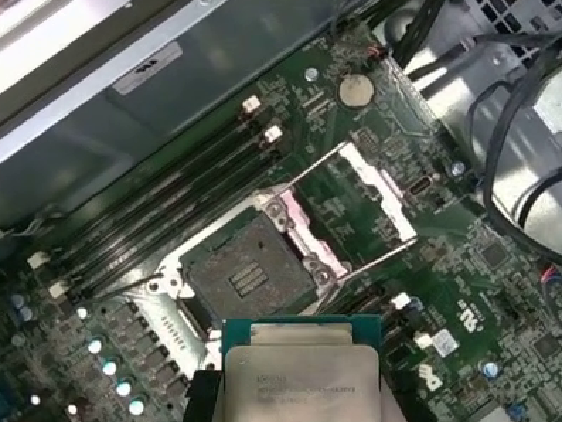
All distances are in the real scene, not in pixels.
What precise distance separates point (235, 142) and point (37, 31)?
0.15 m

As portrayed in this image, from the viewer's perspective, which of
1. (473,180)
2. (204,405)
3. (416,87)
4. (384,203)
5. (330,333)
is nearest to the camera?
(204,405)

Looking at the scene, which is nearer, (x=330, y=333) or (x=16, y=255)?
(x=330, y=333)

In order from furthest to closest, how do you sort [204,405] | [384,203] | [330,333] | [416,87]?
[416,87] > [384,203] > [330,333] > [204,405]

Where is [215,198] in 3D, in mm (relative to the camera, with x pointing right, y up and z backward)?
(-37, 7, -321)

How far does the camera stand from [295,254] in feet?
1.05

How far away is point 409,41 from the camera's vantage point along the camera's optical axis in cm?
33.5

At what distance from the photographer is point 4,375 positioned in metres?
0.32

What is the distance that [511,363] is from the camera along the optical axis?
323 millimetres

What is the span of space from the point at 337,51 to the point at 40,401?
26.3 centimetres

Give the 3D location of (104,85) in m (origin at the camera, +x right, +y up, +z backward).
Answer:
(-0.057, 0.040, -0.178)

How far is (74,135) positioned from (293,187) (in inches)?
5.30

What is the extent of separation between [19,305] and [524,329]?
11.25 inches

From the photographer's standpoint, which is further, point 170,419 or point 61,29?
point 61,29

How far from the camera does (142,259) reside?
32.3 centimetres

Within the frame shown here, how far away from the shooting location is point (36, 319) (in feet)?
1.06

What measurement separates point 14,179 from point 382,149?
0.641ft

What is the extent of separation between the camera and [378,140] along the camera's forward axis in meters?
0.33

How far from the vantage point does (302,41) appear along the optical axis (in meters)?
0.32

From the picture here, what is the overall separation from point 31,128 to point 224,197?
15.4 centimetres

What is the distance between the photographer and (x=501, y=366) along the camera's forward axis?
1.060 ft

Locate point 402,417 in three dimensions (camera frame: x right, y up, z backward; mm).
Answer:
(27, -46, -130)

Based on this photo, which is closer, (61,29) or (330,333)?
(330,333)
